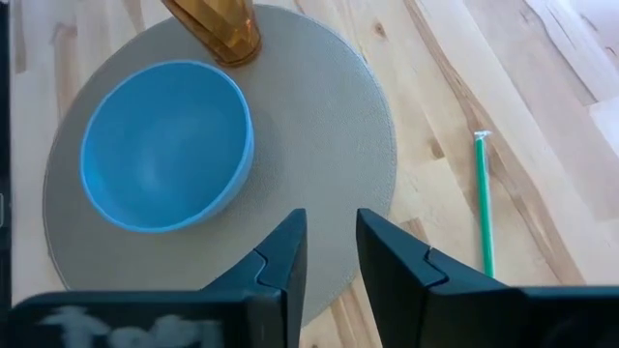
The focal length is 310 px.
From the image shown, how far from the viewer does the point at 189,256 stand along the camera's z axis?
29.9 centimetres

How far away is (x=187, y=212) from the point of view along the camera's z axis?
0.970 feet

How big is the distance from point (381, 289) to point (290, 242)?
0.030 m

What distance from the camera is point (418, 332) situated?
6.6 cm

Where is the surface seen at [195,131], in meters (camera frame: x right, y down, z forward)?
(-0.113, -0.041, 0.318)

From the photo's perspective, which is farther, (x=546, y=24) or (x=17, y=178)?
(x=17, y=178)

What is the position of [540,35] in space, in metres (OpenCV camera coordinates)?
(0.230, -0.136, 0.309)

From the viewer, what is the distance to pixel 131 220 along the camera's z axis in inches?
9.99

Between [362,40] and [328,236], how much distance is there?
210 mm

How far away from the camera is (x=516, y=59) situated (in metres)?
0.305

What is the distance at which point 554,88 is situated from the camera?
0.292 metres

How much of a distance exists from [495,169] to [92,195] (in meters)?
0.343

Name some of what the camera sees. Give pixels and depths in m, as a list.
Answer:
- green straw (483,202): 0.272 m

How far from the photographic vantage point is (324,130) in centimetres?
31.5

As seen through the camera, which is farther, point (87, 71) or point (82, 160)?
point (87, 71)

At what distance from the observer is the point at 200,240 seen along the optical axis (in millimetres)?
302

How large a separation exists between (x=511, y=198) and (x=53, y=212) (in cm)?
45.3
